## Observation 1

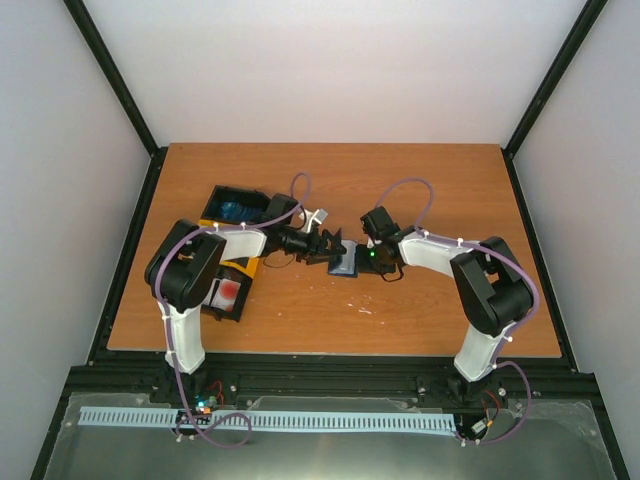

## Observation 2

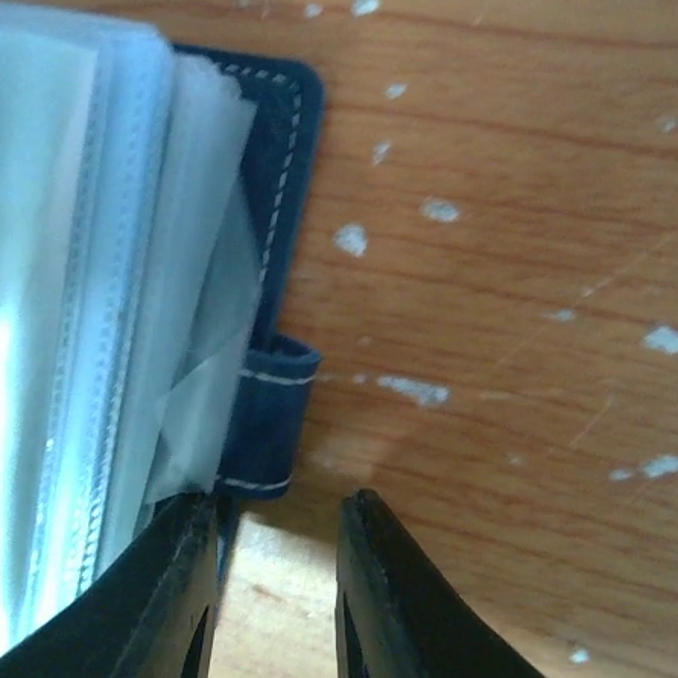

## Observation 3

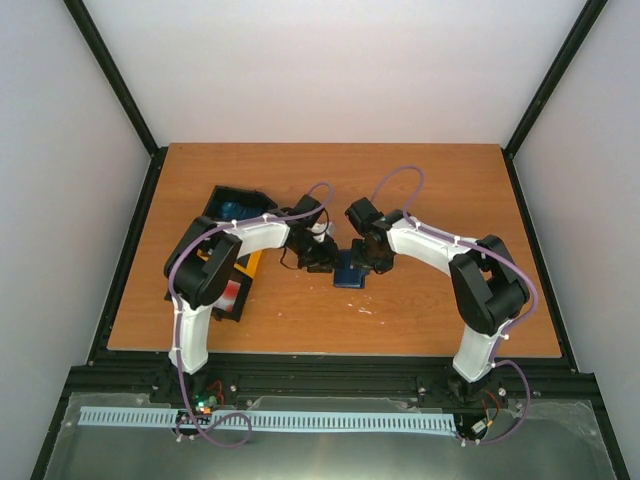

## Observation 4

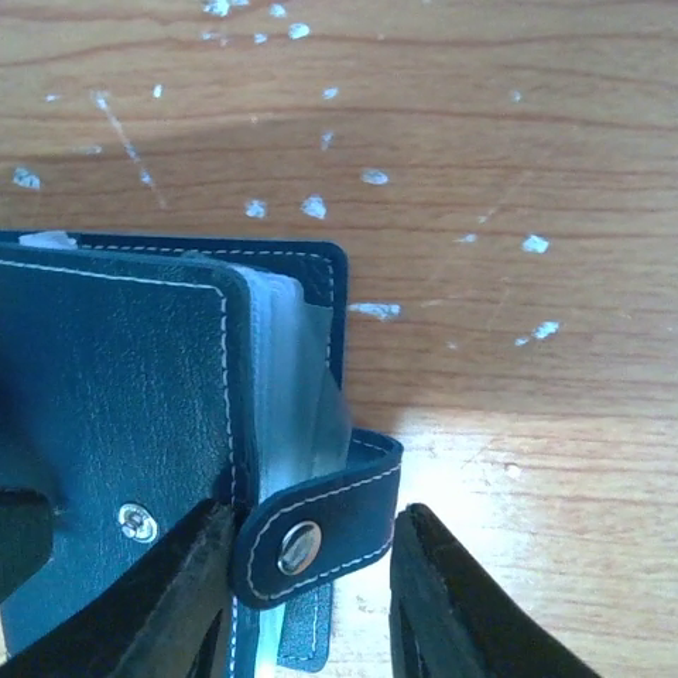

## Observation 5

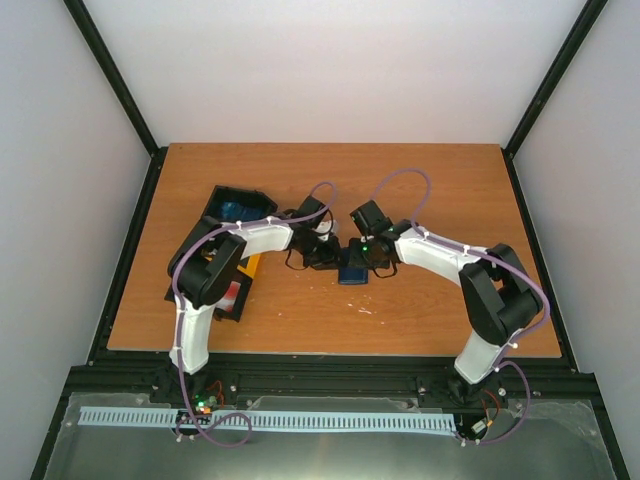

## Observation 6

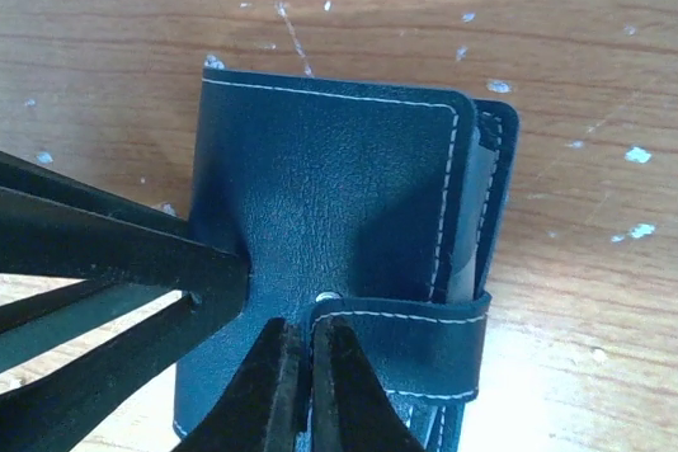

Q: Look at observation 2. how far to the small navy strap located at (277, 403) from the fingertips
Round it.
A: 0.02 metres
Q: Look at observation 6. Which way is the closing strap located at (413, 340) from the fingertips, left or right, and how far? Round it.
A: Right by 0.02 metres
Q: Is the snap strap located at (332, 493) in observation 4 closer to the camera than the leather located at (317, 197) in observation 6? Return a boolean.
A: True
